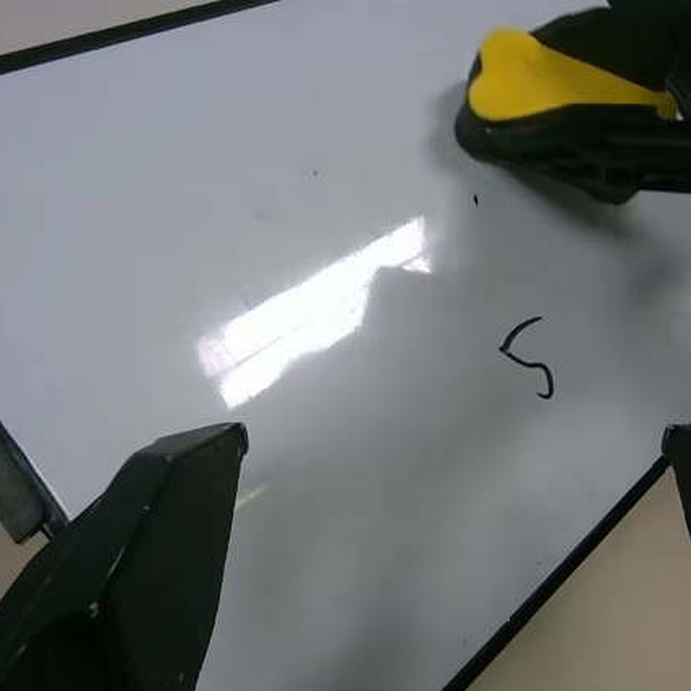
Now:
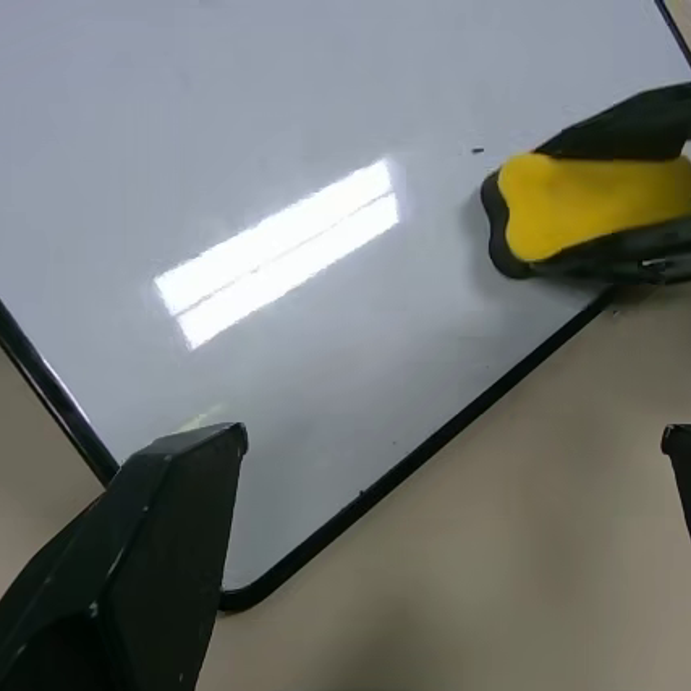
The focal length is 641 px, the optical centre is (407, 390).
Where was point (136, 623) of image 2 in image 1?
on the gripper
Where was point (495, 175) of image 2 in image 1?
moved
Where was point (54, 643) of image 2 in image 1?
on the gripper
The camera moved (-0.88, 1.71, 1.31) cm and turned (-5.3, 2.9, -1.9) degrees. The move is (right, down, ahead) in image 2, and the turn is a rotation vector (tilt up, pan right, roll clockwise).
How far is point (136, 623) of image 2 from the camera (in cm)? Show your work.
Match in image 1: it moves with the camera, so can't triangulate
Depth ≈ 6.3 cm
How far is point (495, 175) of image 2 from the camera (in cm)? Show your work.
Match in image 1: it moved, so can't triangulate
Depth ≈ 18.9 cm
